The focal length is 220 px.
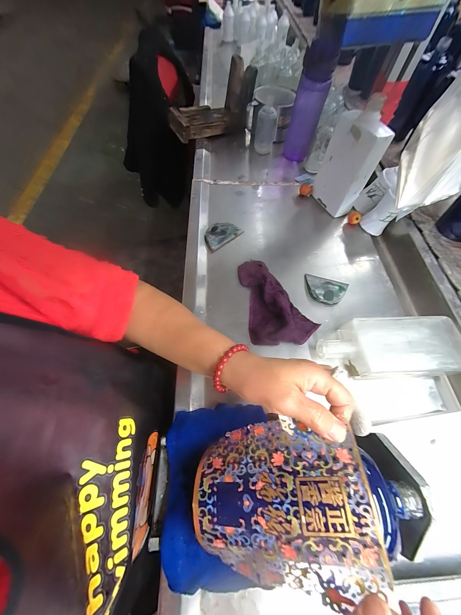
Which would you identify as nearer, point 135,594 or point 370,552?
point 370,552

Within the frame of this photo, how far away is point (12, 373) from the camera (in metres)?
0.159

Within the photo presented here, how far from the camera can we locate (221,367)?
227mm

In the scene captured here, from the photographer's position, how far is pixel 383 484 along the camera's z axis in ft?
0.649

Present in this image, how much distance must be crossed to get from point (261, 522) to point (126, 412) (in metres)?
0.162

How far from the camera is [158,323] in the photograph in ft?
0.914

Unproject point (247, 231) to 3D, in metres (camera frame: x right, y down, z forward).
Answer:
(0.039, -0.178, 0.517)

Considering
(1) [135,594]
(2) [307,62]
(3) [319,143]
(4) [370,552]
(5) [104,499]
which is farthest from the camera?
(3) [319,143]

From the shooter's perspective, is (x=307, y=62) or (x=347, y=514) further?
(x=307, y=62)

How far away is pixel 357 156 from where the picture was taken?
1.416ft

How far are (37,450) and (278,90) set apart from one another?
1.015m

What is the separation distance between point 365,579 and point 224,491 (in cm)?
11.2

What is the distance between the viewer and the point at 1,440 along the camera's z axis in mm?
145

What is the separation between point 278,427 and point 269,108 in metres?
0.731

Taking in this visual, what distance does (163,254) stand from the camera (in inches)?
47.57

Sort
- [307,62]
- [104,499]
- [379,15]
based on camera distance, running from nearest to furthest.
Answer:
[104,499], [379,15], [307,62]

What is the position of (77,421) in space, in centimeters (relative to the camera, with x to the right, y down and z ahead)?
(-13.2, 9.8, 19.1)

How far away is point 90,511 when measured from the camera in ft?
0.596

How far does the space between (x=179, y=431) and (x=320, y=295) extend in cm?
32.8

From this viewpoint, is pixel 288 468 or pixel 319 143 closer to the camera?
pixel 288 468

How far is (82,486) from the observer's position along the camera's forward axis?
184mm

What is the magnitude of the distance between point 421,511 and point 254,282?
1.130 feet

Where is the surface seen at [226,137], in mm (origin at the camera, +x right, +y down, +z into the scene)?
(-11, -530, 691)
